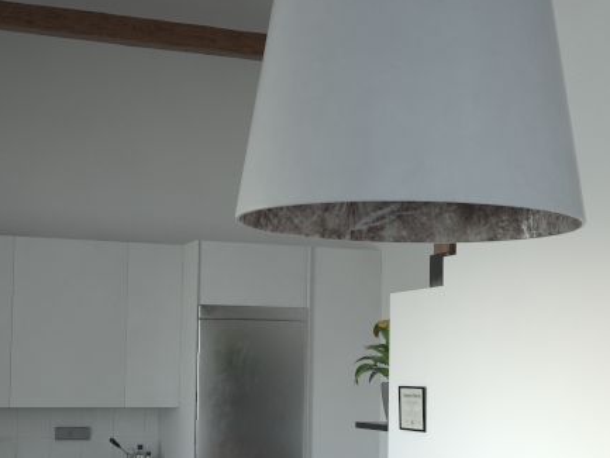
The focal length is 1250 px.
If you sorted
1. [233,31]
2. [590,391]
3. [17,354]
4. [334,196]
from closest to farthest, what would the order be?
[334,196]
[590,391]
[17,354]
[233,31]

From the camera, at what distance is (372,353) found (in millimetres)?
7080

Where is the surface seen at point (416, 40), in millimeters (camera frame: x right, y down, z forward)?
(199, -334, 2230)

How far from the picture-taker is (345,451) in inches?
274

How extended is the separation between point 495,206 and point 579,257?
1.23 meters

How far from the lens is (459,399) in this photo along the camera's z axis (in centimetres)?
464

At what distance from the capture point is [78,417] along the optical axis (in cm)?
726

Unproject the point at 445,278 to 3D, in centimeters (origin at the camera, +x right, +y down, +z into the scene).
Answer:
(55, 19, 482)

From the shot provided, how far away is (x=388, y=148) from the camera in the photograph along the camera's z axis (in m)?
2.18

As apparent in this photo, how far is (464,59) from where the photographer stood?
2.23 meters

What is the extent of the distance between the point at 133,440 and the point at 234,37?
241 cm

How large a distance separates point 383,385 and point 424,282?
1.10m

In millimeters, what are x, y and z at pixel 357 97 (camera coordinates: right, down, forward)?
(94, -231, 2226)

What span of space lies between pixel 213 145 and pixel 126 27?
0.93 m

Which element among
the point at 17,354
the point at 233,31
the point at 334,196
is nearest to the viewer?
the point at 334,196

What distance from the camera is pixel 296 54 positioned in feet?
7.65

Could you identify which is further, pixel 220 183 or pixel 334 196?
pixel 220 183

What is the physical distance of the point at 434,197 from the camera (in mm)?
2154

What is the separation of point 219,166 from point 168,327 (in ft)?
3.82

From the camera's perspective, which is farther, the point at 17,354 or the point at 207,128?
the point at 207,128

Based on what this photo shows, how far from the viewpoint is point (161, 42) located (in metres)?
7.19

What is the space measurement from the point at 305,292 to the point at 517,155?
480cm

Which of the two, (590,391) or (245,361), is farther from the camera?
(245,361)
